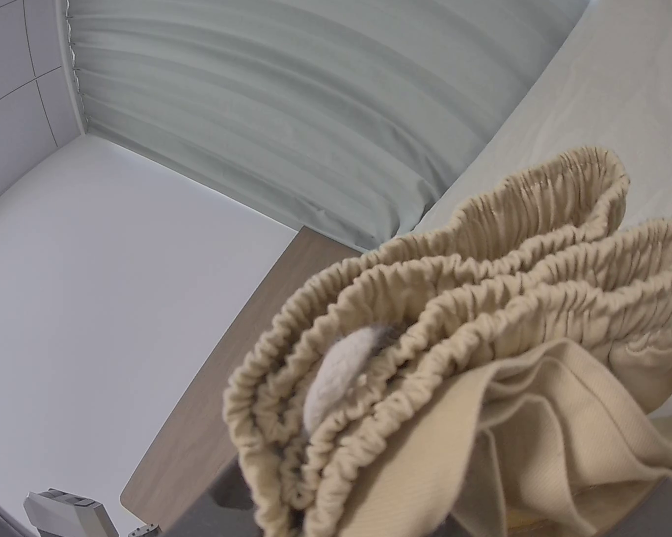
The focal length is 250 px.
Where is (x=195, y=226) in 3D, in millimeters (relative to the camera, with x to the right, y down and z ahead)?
(-739, -228, 1219)

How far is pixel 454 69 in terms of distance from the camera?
2.207 feet

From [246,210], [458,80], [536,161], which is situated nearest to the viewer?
[536,161]

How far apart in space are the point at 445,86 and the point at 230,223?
1.163 m

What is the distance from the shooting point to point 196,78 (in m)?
0.946

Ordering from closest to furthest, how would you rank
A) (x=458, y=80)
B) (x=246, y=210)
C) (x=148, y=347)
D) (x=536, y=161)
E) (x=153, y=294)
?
(x=536, y=161)
(x=458, y=80)
(x=148, y=347)
(x=153, y=294)
(x=246, y=210)

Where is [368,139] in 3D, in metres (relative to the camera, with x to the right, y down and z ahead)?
(0.132, -0.504, 0.938)

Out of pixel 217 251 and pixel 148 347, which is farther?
pixel 217 251

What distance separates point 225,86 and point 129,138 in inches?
36.62

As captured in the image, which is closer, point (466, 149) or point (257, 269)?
point (466, 149)

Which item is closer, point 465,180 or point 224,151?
point 465,180

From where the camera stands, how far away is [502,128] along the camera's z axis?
2.287 feet

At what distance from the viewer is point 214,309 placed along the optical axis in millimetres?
1010

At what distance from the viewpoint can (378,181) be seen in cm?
108.0

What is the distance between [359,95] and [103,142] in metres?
1.943

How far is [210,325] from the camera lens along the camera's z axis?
965 millimetres

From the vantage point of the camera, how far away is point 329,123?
3.126ft

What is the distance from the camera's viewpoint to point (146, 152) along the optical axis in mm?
1328

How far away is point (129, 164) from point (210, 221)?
32.60 inches

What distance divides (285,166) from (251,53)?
1.735 feet

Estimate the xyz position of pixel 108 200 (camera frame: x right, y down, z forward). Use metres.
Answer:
(-1.305, -0.414, 1.115)

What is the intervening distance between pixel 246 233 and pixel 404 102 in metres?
0.960

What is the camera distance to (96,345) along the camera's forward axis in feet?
2.424
